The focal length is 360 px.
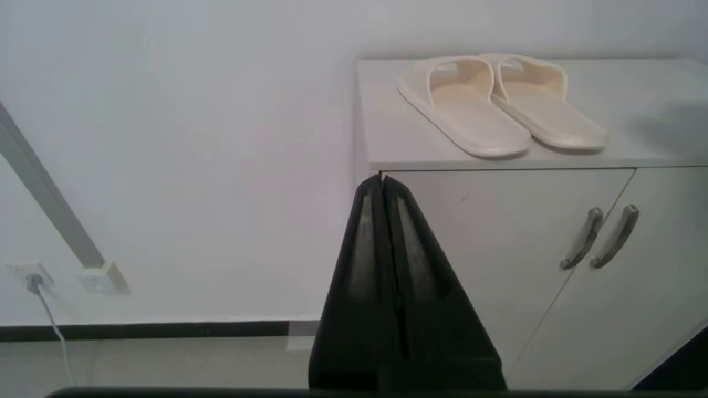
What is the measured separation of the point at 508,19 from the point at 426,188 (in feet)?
1.311

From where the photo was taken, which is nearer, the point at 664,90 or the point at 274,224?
the point at 664,90

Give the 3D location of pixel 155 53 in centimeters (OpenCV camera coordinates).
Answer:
(-31.4, -24.5, 57.2)

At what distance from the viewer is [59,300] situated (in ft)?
3.046

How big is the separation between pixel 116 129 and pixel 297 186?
0.344 m

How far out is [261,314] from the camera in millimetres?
1012

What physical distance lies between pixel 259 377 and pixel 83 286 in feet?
1.653

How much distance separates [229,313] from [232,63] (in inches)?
27.41

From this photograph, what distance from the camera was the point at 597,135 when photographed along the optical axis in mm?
369

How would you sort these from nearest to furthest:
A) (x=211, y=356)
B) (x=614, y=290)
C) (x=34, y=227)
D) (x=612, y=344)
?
1. (x=614, y=290)
2. (x=612, y=344)
3. (x=34, y=227)
4. (x=211, y=356)

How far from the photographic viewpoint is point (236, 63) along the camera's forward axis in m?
0.589

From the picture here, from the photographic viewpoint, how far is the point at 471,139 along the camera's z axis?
36.3 cm

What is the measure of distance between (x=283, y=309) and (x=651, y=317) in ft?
2.674

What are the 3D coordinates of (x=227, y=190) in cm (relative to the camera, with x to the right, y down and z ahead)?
(-25.4, -3.0, 74.0)

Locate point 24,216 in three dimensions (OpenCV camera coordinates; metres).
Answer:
(-0.689, 0.023, 0.749)

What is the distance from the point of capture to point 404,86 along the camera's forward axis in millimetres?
471

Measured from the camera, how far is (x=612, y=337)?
24.45 inches

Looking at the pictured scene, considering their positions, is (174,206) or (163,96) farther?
(174,206)

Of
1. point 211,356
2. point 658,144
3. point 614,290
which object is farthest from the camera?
point 211,356

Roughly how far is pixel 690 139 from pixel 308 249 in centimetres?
69.7

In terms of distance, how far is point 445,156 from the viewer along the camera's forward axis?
0.361 m

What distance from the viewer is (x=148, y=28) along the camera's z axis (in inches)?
21.62
